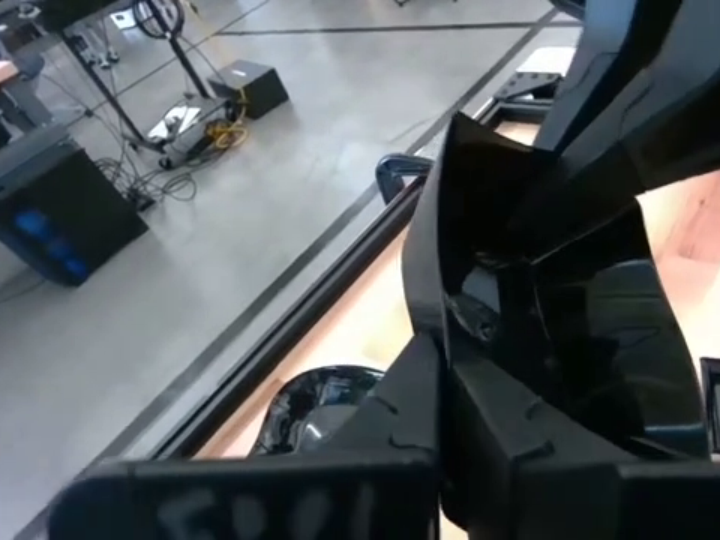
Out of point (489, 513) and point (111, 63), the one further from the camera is point (111, 63).
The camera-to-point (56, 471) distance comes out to 164 centimeters.
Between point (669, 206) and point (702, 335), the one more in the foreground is point (702, 335).
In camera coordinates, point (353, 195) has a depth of 220 centimeters.
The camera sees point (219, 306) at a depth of 196 centimeters.
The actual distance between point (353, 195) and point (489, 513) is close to 217 centimeters.
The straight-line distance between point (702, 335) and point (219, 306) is 183 centimeters.
